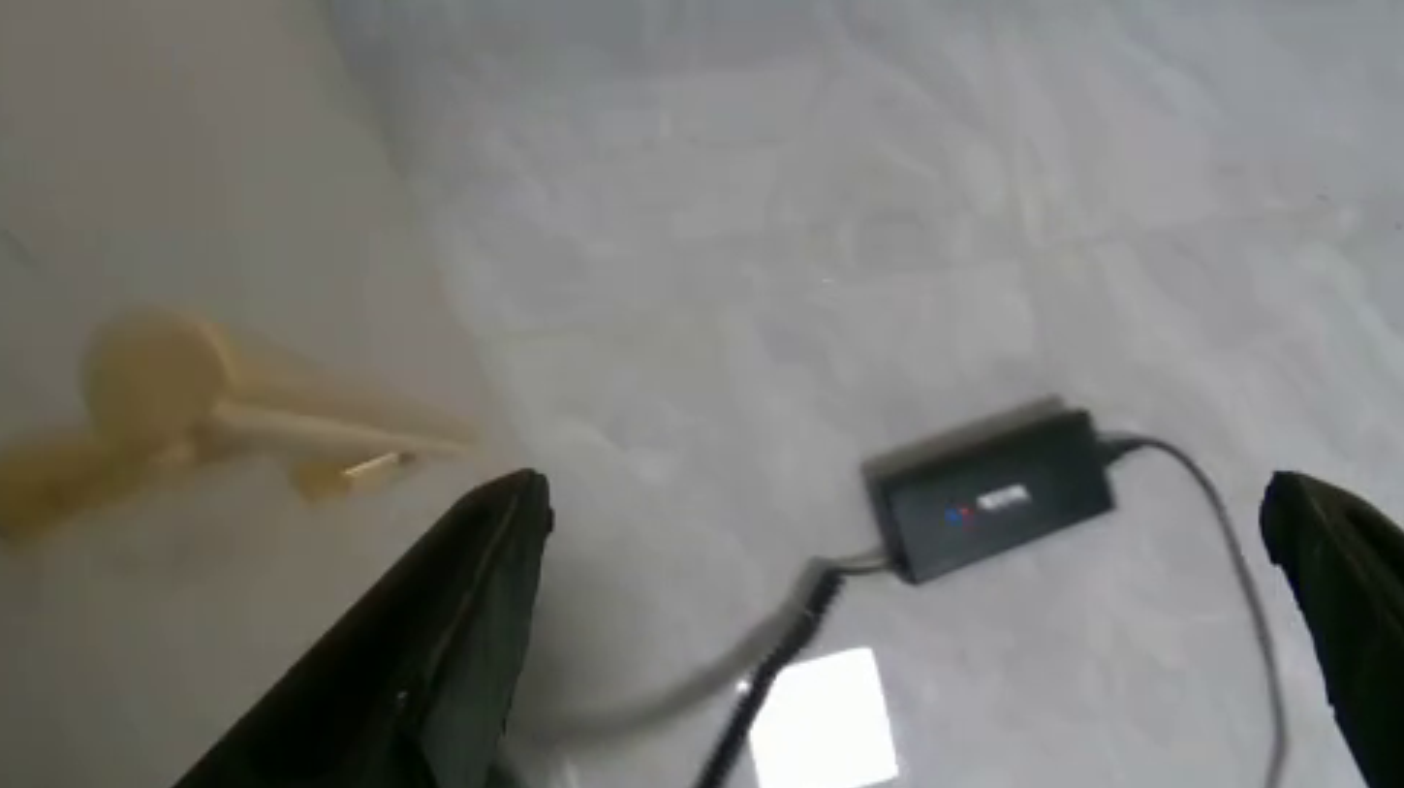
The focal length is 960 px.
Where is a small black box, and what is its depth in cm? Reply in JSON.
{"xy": [978, 492], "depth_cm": 81.6}
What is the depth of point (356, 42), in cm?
73.4
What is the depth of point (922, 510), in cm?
80.7
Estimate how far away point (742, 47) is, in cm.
80.3
